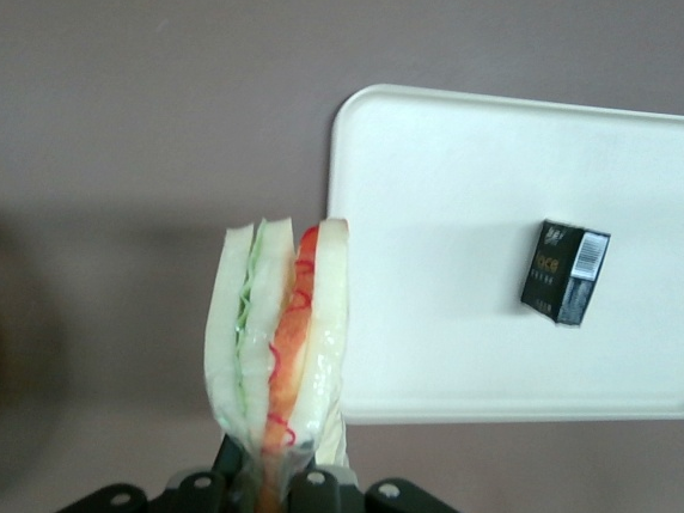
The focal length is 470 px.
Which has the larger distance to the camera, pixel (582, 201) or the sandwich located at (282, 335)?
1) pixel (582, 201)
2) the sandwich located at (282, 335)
1
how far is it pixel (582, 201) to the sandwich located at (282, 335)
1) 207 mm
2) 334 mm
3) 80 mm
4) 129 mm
2
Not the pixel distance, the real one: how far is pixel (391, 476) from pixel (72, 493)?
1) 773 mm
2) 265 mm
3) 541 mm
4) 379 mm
2
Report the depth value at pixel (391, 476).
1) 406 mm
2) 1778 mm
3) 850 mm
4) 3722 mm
1
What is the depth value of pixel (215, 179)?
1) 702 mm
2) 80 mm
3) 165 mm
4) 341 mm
4
